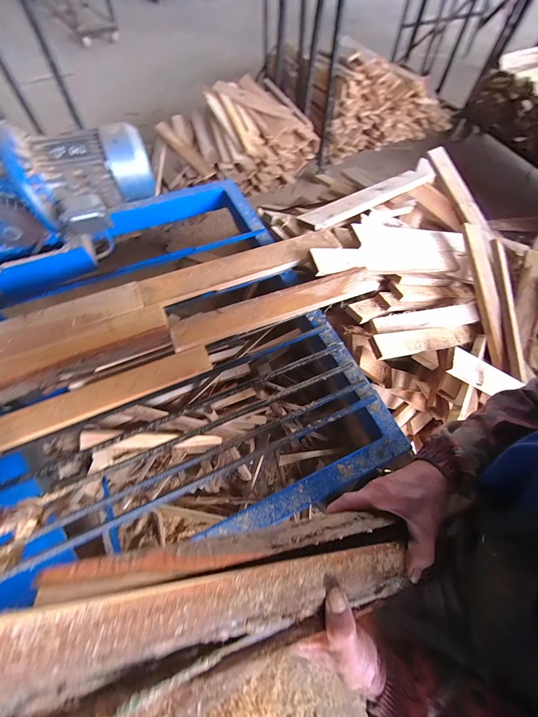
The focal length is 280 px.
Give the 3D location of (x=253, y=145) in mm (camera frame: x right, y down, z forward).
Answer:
(-85, -1135, 1483)

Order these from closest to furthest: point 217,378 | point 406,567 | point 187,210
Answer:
point 406,567 < point 187,210 < point 217,378

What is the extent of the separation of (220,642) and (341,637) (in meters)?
0.10

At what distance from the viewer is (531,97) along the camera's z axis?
4.610 feet

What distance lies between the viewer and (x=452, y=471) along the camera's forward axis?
12.71 inches

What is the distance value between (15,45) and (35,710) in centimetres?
243.5

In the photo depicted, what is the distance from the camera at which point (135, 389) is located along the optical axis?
19.64 inches

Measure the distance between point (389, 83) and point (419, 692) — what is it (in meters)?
2.10

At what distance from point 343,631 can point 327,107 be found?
216.1 centimetres

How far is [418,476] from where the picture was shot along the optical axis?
1.086ft

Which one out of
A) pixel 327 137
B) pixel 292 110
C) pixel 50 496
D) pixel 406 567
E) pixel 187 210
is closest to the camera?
pixel 406 567

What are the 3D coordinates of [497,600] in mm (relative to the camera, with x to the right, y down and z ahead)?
(216, 229, 263)

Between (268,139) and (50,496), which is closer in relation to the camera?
(50,496)

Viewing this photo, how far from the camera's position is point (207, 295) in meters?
0.64

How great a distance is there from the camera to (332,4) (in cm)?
146.7

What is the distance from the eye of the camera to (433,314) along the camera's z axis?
749 millimetres

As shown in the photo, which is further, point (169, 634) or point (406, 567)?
point (406, 567)

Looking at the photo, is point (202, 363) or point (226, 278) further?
point (226, 278)

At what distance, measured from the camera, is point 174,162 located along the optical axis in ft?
4.92

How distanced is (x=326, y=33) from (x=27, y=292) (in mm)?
2009

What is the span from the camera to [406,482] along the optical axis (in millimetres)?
328

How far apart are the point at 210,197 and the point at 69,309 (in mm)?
502

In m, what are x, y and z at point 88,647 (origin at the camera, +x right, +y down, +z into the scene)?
(-0.110, 0.176, 0.169)
